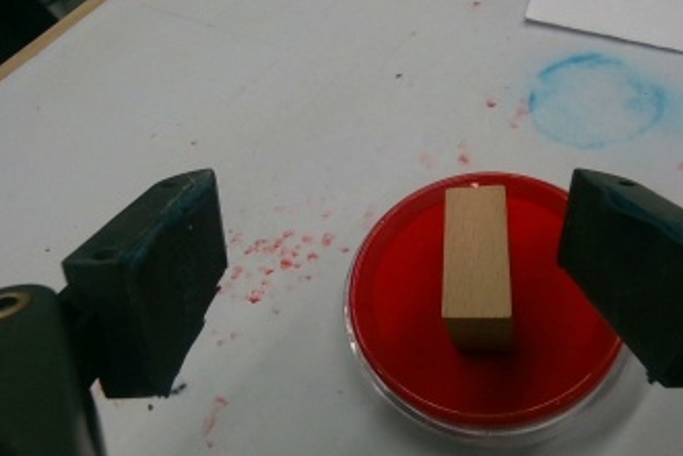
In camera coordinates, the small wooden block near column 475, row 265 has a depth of 10 centimeters.
